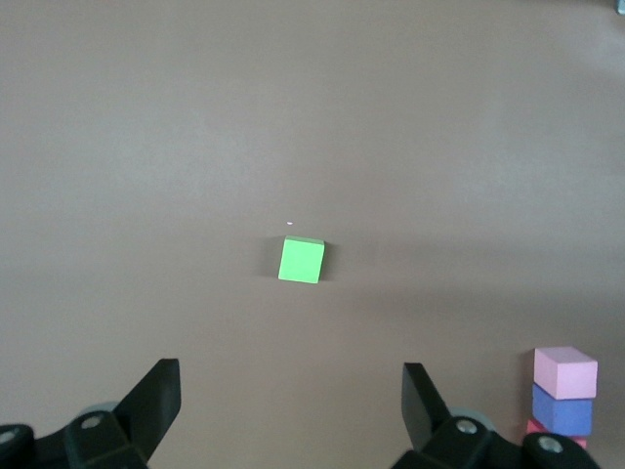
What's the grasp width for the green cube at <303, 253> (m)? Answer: About 0.059 m, judging by the image.
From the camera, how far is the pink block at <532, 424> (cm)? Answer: About 65.1 cm from the camera.
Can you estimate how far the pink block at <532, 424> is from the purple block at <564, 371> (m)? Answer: ~0.130 m
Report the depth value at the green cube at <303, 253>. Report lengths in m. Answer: Approximately 0.561 m.
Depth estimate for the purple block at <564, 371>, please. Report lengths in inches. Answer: Approximately 23.2 in.
